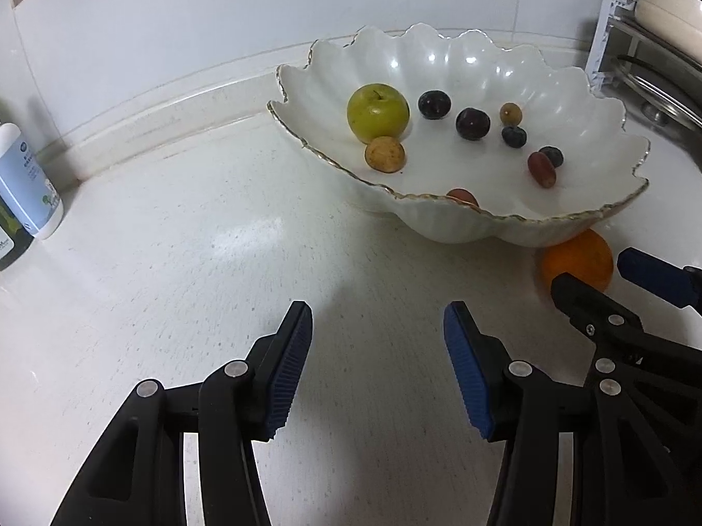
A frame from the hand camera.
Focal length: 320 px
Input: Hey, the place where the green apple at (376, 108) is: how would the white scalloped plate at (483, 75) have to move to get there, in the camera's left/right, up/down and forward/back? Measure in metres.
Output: Left: 0.113 m, down: 0.076 m, back: 0.079 m
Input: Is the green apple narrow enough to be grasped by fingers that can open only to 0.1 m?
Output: Yes
